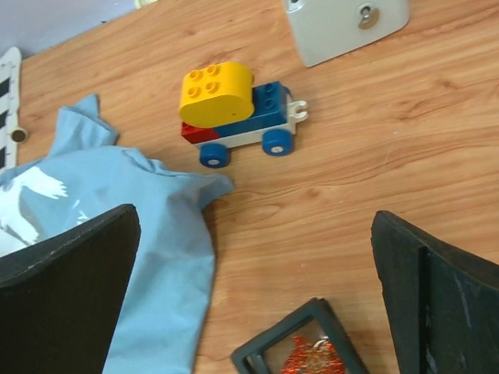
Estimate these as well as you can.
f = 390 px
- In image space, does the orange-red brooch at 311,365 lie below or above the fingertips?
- The orange-red brooch at 311,365 appears below the fingertips in the 2D image.
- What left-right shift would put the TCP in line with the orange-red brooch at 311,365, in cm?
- About 3.3 cm to the right.
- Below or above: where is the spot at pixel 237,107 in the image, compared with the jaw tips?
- The spot at pixel 237,107 appears above the jaw tips in the image.
